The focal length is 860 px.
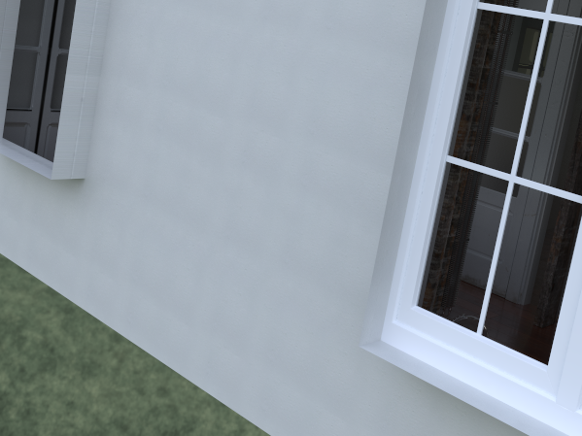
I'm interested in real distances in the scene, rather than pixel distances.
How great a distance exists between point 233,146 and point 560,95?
289 cm

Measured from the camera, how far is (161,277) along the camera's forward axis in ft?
14.3

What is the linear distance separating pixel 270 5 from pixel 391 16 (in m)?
0.68

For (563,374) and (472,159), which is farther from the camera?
(472,159)

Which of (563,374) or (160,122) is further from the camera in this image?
(160,122)

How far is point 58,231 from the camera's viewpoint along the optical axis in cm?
500

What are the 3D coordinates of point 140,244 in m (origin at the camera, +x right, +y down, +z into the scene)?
(-0.77, 0.13, 4.47)

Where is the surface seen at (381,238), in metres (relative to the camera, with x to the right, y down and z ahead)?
(0.32, 0.07, 3.06)

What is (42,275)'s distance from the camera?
16.9ft

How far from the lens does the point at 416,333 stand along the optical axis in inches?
123

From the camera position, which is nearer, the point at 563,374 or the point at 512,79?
the point at 563,374

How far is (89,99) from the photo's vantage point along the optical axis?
4.65 m

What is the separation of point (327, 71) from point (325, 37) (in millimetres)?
144

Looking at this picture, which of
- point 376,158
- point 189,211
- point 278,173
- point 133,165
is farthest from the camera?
point 133,165

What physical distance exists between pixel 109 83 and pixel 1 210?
53.6 inches

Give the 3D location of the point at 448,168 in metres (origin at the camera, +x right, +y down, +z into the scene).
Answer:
(0.85, -0.27, 4.60)

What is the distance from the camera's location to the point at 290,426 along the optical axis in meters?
3.79

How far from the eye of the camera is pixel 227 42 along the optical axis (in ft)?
12.9

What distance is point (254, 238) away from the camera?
3883 millimetres

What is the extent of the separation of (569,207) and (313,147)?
264cm

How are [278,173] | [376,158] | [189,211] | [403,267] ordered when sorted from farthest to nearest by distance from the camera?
1. [189,211]
2. [278,173]
3. [376,158]
4. [403,267]

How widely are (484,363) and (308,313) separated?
36.7 inches

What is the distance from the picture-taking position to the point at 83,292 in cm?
486
